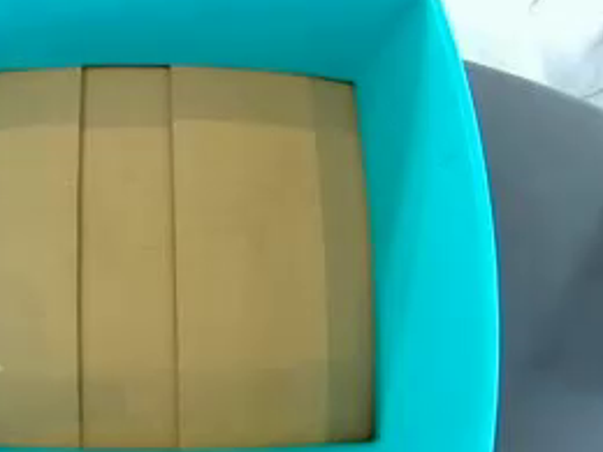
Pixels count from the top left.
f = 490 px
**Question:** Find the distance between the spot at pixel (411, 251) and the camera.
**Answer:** 31.6 cm.

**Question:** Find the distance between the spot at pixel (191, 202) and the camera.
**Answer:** 33.6 cm.

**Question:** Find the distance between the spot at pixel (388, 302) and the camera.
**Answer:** 34.4 cm.

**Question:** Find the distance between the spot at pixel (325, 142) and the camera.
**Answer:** 37.8 cm.

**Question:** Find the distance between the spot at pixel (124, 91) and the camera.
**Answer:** 33.8 cm.

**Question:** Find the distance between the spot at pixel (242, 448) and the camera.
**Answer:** 31.1 cm.

